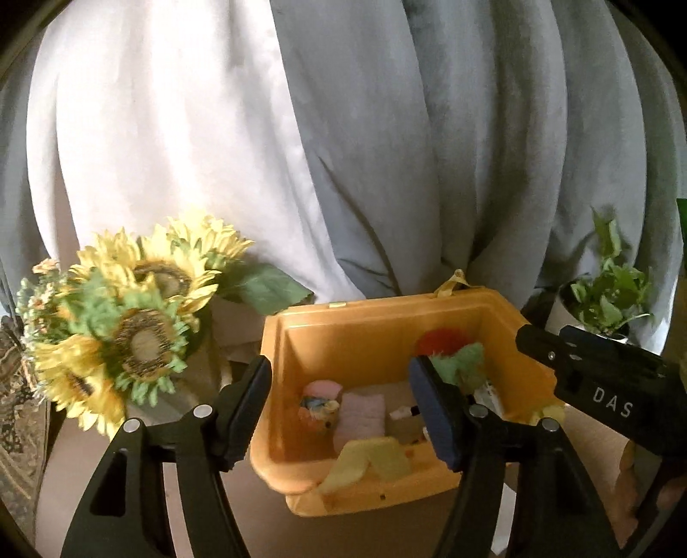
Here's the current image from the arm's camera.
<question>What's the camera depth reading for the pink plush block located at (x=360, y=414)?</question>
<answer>270 mm</answer>
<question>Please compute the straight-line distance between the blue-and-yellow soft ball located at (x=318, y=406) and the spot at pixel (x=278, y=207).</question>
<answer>218 mm</answer>
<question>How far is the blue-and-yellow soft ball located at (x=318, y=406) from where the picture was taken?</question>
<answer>267 mm</answer>
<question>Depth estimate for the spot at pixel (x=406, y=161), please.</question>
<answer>235 mm</answer>
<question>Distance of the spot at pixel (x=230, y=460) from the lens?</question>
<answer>62 mm</answer>
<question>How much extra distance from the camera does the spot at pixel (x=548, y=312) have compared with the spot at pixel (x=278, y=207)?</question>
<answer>105 mm</answer>
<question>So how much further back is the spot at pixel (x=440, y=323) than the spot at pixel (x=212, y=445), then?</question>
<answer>246 mm</answer>
